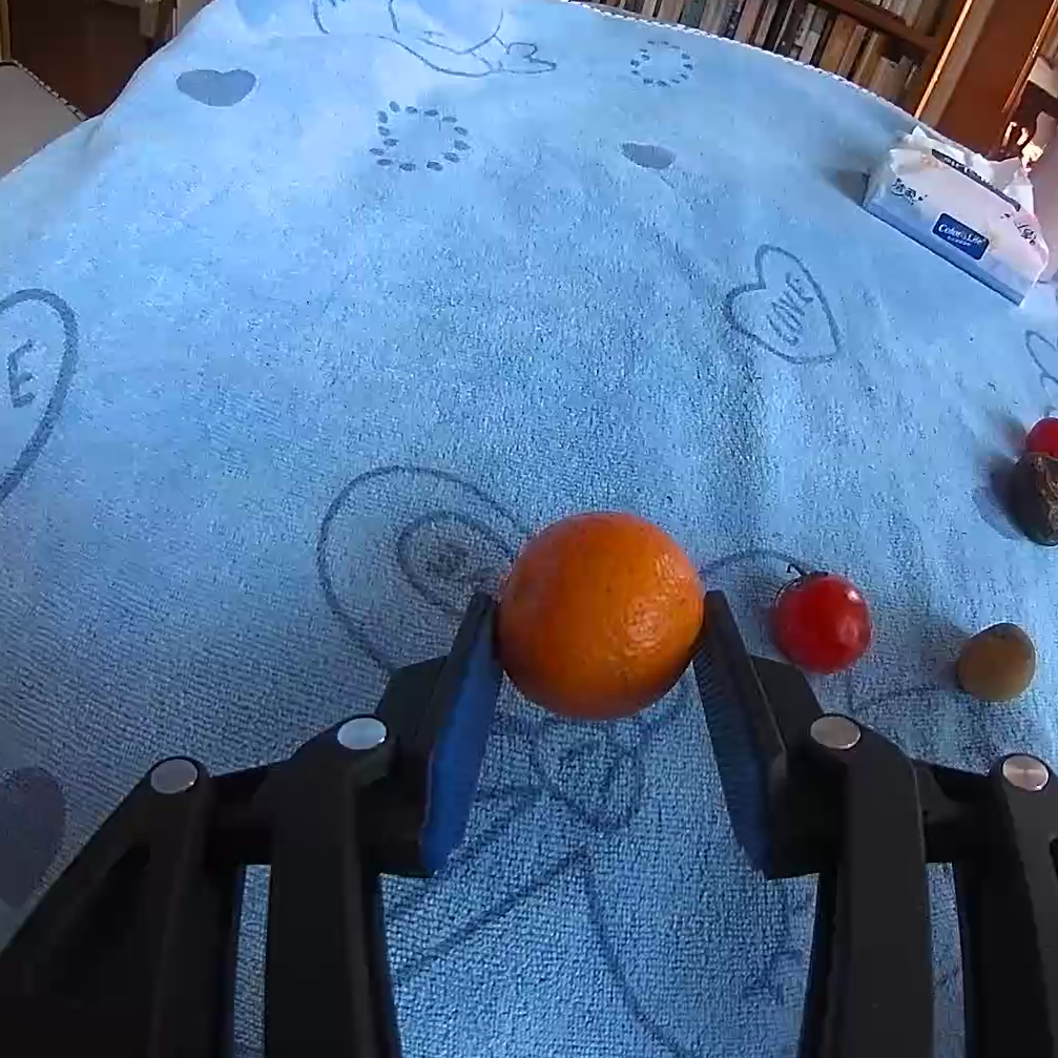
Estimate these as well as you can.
(1) Working right-to-left across the frame, which of the red tomato at (x=823, y=626) and the orange at (x=601, y=603) gets handled last, the orange at (x=601, y=603) or the red tomato at (x=823, y=626)?
Solution: The orange.
(2) Which of the two gets the smaller horizontal pixel coordinate, the orange at (x=601, y=603) or the red tomato at (x=823, y=626)?
Solution: The orange.
